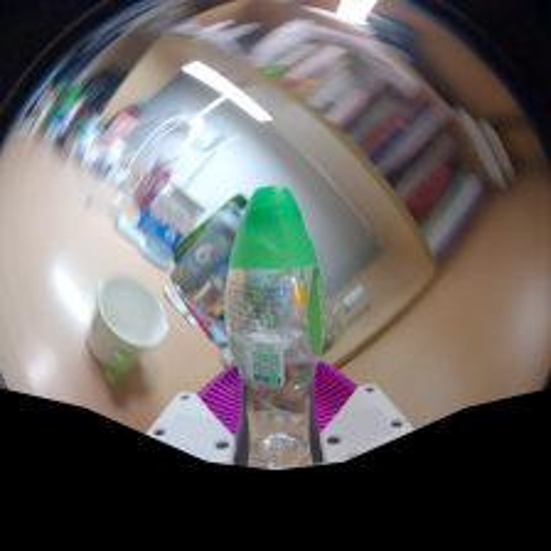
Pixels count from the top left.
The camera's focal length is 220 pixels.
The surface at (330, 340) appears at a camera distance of 45.6 centimetres.
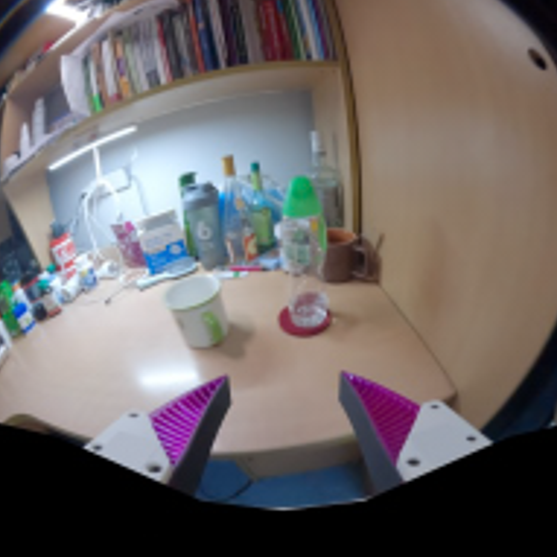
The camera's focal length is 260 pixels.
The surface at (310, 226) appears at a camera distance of 32.0 centimetres.
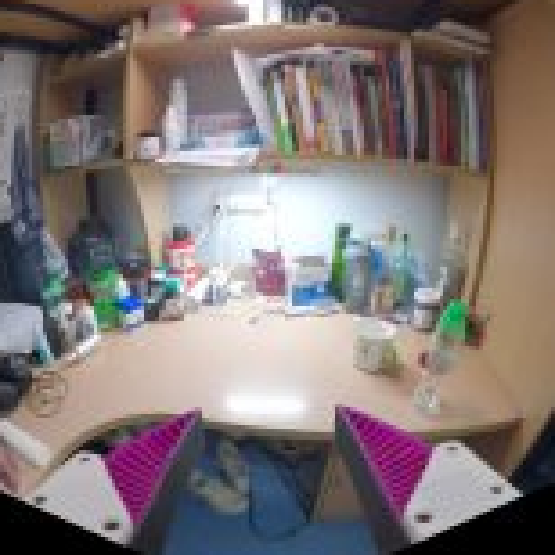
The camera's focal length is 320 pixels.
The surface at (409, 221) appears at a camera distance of 110.7 centimetres.
